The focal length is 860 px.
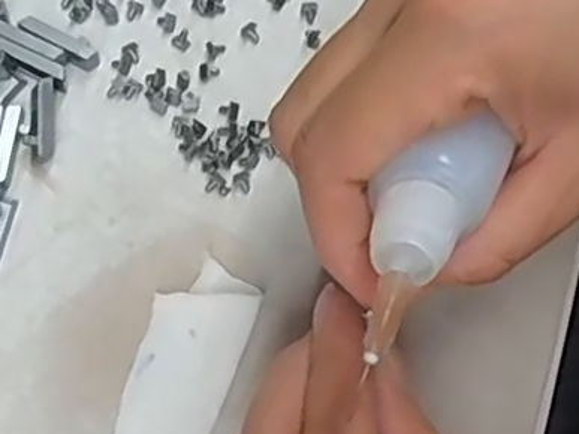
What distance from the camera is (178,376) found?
22.7 centimetres

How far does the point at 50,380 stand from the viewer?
226 mm

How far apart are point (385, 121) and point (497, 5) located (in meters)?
0.028

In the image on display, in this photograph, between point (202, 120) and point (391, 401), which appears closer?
point (391, 401)

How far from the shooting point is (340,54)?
0.595 feet

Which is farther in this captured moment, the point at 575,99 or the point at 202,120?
the point at 202,120

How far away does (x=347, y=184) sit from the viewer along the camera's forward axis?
174 millimetres

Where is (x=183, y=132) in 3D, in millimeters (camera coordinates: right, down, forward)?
(-31, -24, 246)

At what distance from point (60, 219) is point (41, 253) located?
0.43 inches

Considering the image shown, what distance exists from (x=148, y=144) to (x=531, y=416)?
128 mm

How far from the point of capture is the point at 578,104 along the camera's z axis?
167mm

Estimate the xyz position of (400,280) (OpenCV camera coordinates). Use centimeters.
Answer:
(1.9, 1.1, 15.4)

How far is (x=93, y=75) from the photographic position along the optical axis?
0.248 m

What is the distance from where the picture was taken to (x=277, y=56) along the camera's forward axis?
254 mm

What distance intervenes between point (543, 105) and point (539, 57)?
10 mm

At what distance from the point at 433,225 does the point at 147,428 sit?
102 millimetres

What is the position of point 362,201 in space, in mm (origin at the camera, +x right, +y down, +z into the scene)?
(15, -3, 179)

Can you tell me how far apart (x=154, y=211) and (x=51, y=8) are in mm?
70

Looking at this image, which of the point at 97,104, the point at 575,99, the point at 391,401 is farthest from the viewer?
the point at 97,104

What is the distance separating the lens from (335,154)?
6.74 inches

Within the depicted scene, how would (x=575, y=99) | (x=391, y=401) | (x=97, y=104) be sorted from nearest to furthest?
(x=575, y=99) < (x=391, y=401) < (x=97, y=104)

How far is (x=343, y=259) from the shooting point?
0.605ft

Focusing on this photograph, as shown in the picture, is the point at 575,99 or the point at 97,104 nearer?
the point at 575,99
